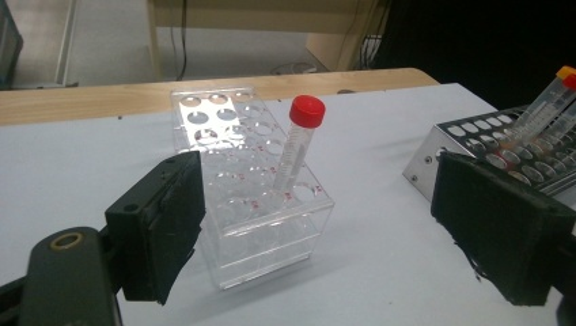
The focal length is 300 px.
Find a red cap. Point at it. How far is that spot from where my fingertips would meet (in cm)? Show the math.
Where the fingertips would meet: at (314, 179), depth ≈ 11.2 cm
Red cap: at (309, 109), depth ≈ 17.5 cm
Ahead = object depth - fingertip depth = 17.5 - 11.2 = 6.3 cm
Right of the fingertips ≈ 0.3 cm
Down from the fingertips ≈ -3.8 cm
Straight-line distance = √(ahead² + right² + down²) = √(6.3² + 0.3² + (-3.8)²) = 7.4 cm
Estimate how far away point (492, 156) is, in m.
0.276
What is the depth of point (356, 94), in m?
0.469
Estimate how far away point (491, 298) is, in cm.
25.0
